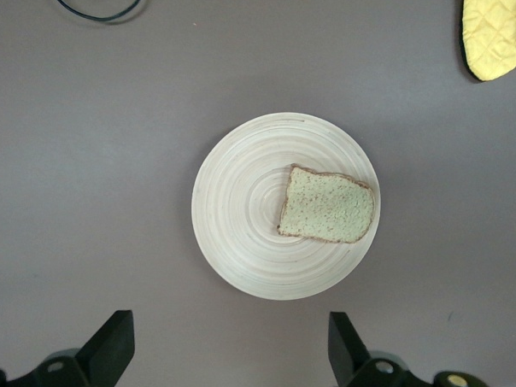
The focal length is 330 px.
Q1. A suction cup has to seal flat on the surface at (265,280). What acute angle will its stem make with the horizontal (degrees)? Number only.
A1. 80

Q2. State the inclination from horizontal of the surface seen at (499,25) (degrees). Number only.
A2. 1

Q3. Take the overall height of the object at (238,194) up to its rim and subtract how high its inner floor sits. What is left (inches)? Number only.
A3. 1

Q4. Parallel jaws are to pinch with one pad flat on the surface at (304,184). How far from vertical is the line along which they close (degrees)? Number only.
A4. 11

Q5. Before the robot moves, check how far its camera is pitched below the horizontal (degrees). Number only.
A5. 81

